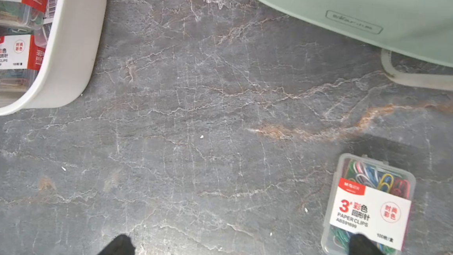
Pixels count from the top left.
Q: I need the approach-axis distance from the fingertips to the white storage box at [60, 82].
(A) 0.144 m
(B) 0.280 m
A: A
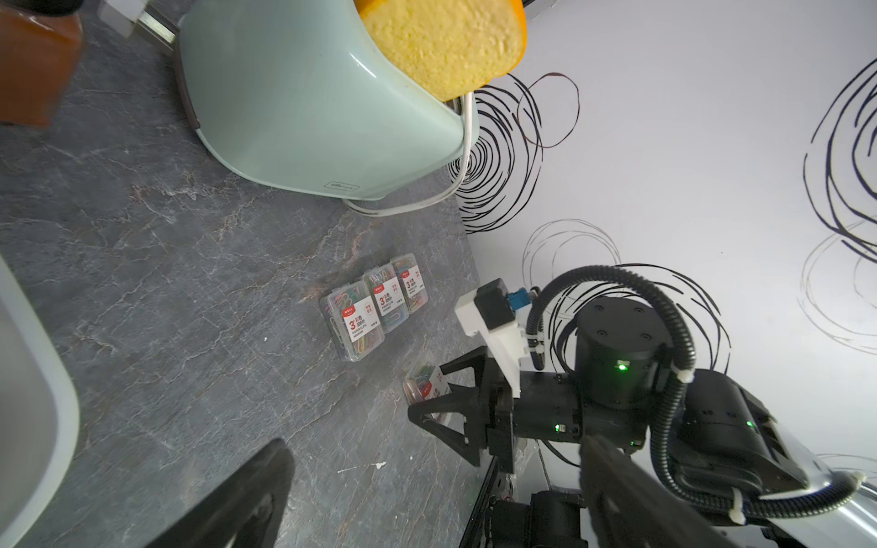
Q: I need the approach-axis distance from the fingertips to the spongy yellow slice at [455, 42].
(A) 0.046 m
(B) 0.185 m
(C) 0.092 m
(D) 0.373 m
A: B
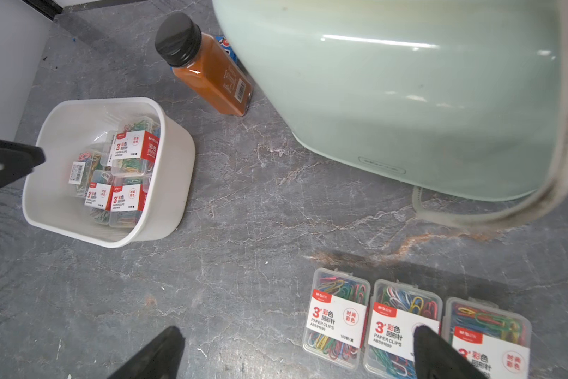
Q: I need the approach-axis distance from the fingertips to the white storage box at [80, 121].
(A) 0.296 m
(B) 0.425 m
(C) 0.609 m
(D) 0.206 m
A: A
